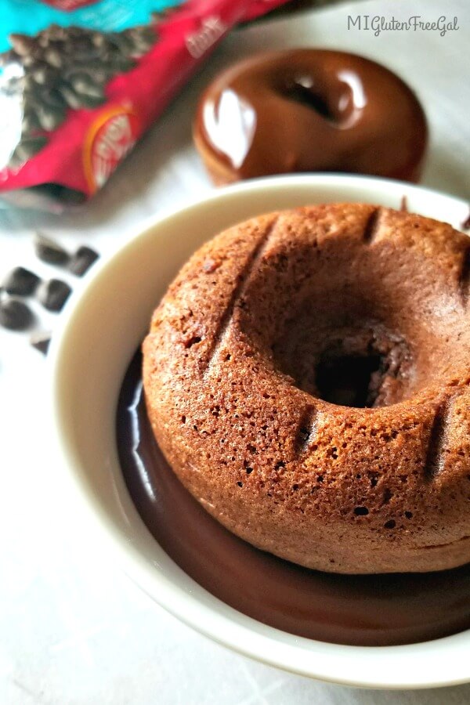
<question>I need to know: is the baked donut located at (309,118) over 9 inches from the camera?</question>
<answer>yep</answer>
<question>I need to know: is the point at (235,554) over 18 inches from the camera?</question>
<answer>nope</answer>
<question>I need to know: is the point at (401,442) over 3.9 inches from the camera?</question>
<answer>yep</answer>
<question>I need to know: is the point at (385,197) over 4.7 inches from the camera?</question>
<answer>yep</answer>
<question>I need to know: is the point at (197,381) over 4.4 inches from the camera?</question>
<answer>yep</answer>
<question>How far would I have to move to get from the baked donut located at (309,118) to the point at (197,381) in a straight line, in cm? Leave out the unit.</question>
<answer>12</answer>
